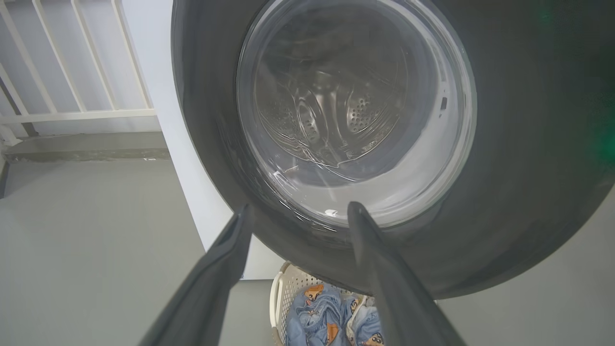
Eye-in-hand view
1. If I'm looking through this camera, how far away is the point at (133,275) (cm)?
64.0
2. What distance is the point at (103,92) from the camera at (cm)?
104.3
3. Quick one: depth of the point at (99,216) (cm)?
82.7
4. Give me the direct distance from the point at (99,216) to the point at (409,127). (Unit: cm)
103.0
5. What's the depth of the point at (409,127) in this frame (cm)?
41.7
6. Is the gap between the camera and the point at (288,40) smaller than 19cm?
no
